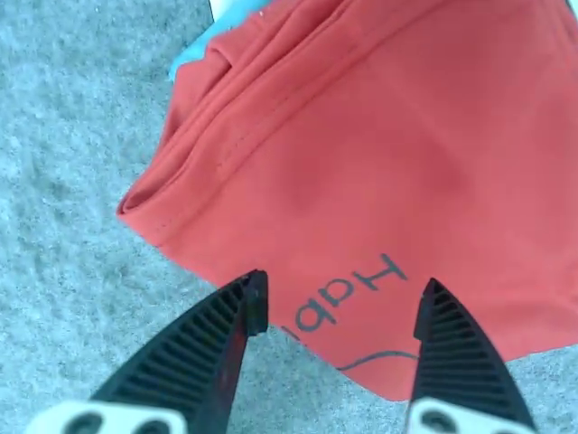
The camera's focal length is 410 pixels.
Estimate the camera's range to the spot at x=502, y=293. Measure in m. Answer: 0.168
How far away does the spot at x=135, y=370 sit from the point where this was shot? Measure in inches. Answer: 3.4
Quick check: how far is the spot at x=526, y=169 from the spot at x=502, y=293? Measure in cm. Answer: 5.2
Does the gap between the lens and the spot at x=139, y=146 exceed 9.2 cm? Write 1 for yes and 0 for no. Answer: 1
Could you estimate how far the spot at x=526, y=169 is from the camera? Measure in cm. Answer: 14.9
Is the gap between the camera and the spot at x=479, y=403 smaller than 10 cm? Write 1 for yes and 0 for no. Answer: 1
